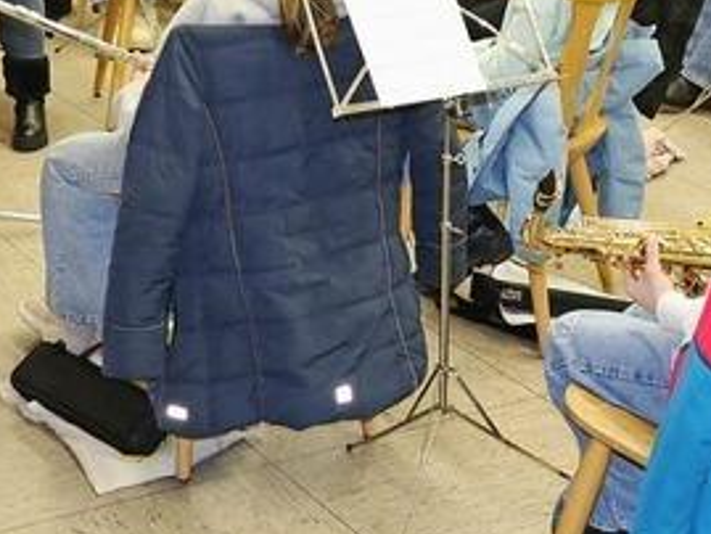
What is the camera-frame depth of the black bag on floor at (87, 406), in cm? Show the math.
Edge pixels: (21, 358), (167, 437)
Physical size parallel to the image plane ≈ 30.1 cm
Apparent size = √((167 - 21)² + (437 - 358)²) = 166 px
Focal length ≈ 1850 px
Distance = focal length × physical size / apparent size = 1850 × 30.1 / 166 = 335.5 cm
